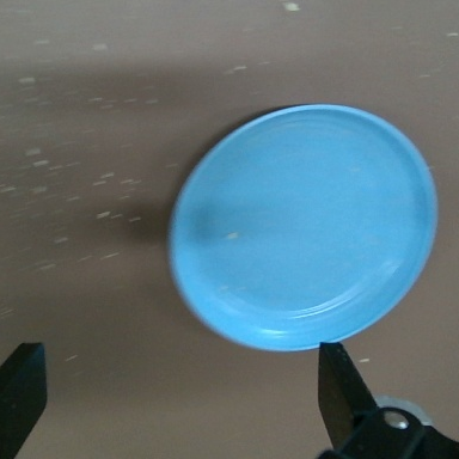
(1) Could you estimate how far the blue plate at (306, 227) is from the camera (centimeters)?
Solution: About 35.8 cm.
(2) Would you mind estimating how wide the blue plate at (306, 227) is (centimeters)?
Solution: About 20.2 cm.
